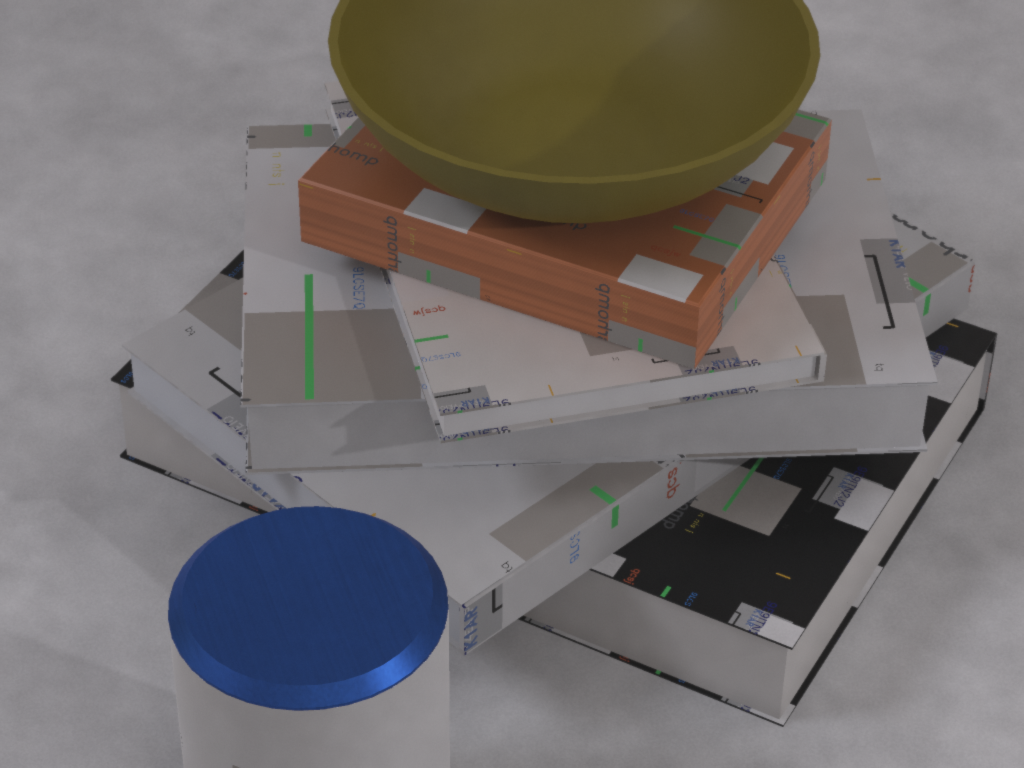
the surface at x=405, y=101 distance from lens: 0.822m
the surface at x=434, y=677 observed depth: 0.693m
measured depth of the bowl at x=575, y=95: 0.840m
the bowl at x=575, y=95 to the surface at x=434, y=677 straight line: 0.228m
